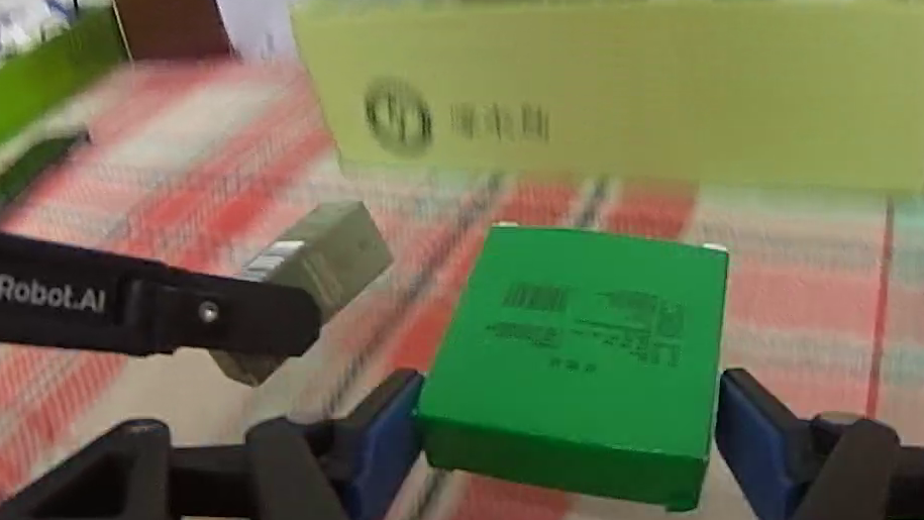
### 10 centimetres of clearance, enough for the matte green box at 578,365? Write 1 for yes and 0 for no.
1

